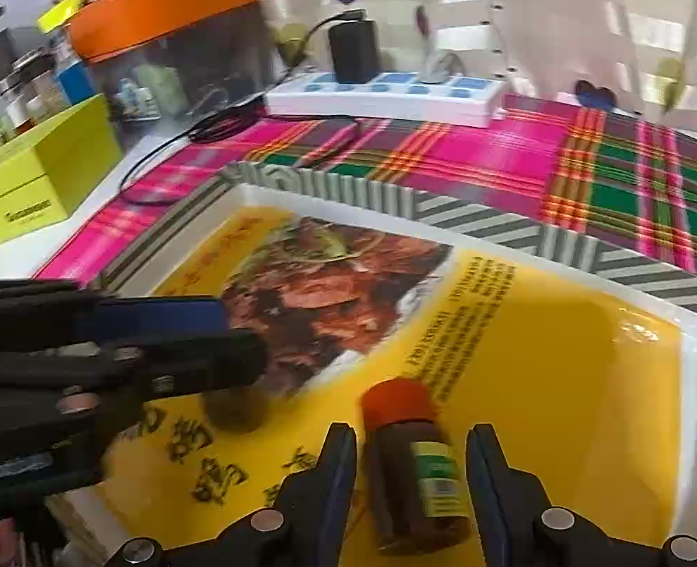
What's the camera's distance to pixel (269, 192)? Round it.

30 centimetres.

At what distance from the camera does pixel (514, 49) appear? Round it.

38 centimetres.

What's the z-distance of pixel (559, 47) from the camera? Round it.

35 centimetres.

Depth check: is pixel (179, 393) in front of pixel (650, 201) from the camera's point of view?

Yep.

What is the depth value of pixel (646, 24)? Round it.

27 centimetres.

